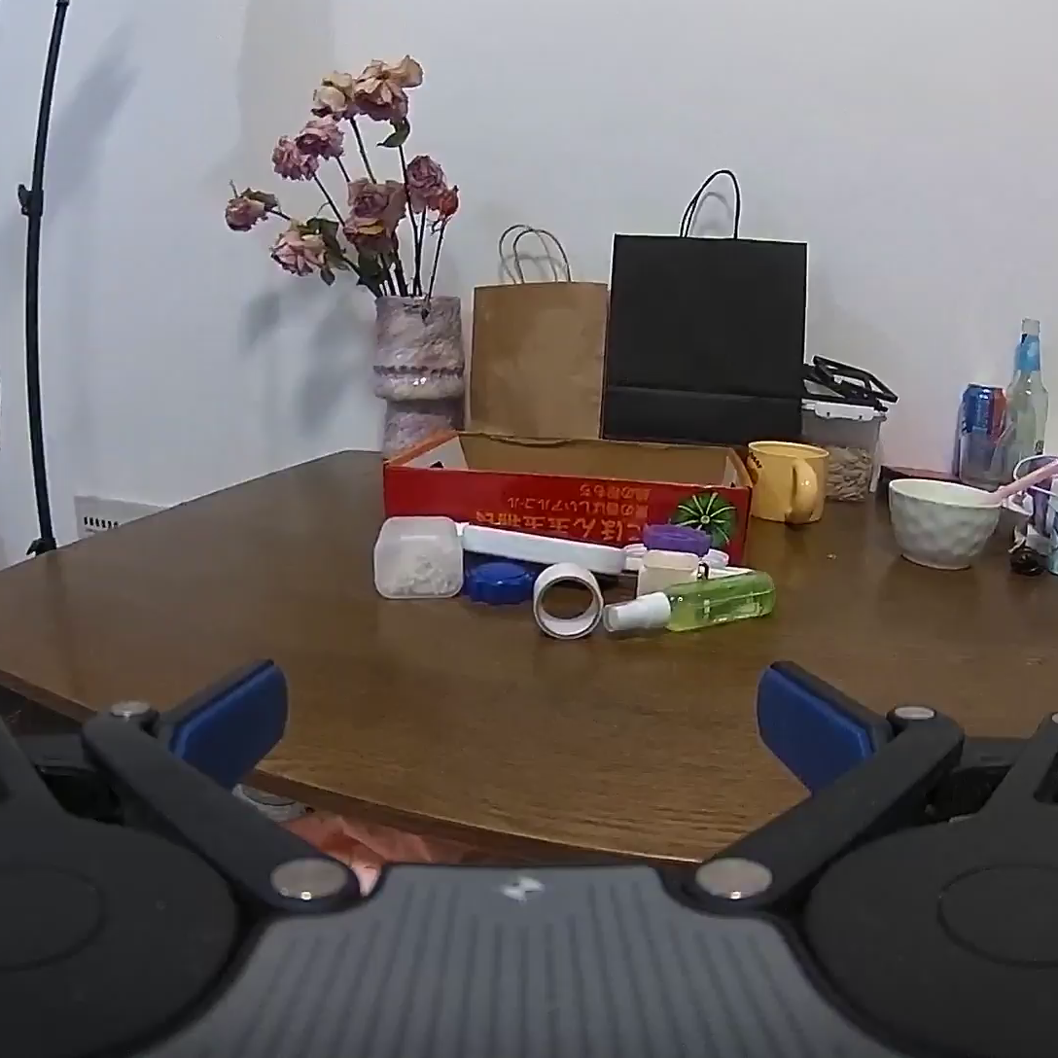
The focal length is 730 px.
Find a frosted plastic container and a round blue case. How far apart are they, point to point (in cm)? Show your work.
Frosted plastic container: at (419, 558), depth ≈ 53.0 cm
Round blue case: at (497, 582), depth ≈ 52.2 cm
Offset across the image ≈ 6.0 cm
Depth offset = 53.0 − 52.2 = 0.8 cm
Total distance = √(offset across the image² + depth offset²) = √(6.0² + 0.8²) = 6.1 cm
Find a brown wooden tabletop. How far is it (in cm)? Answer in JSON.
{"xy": [427, 728], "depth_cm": 35.4}
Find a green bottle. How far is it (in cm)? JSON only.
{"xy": [694, 604], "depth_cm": 47.5}
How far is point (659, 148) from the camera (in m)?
0.942
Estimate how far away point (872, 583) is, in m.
0.570
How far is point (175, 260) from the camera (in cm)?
122.1
